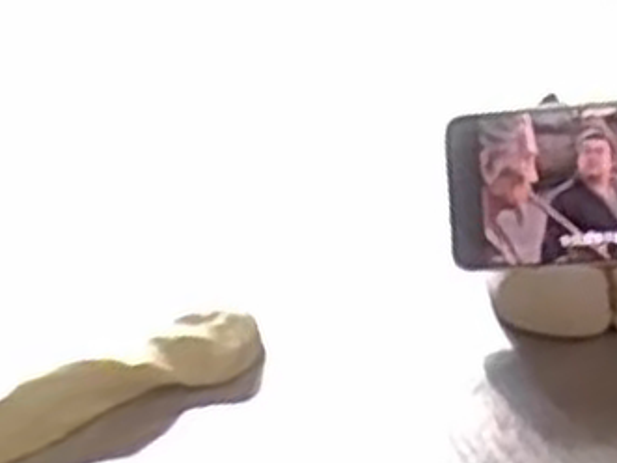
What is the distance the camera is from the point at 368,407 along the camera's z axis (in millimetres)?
596

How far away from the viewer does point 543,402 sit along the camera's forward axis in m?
0.58

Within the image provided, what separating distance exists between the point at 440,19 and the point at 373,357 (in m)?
0.40

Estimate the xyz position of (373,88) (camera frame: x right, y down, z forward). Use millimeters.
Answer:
(44, -97, 919)

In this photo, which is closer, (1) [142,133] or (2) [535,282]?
(2) [535,282]

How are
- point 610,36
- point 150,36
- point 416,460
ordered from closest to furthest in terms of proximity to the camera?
point 416,460, point 610,36, point 150,36

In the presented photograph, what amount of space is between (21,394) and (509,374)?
0.700 feet

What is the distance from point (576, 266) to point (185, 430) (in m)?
0.19

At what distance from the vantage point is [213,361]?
0.62 m

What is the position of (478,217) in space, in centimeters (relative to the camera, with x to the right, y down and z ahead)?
(7.7, -0.6, 61.4)

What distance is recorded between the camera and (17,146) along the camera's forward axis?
928 millimetres

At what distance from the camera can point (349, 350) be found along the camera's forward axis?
2.084ft

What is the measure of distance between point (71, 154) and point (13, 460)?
362mm

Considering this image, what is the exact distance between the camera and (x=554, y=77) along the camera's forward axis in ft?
2.81

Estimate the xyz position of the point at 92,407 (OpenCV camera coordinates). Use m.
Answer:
(-0.095, 0.078, 0.606)

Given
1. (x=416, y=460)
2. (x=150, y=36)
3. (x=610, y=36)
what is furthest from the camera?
(x=150, y=36)

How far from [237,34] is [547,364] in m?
0.48

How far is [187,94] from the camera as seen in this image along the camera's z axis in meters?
0.96

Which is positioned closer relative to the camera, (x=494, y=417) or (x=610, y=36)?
(x=494, y=417)

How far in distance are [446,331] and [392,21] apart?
15.69 inches

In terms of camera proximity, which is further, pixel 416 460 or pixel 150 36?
pixel 150 36

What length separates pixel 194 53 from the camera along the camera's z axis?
998mm

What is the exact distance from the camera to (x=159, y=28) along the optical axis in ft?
3.38
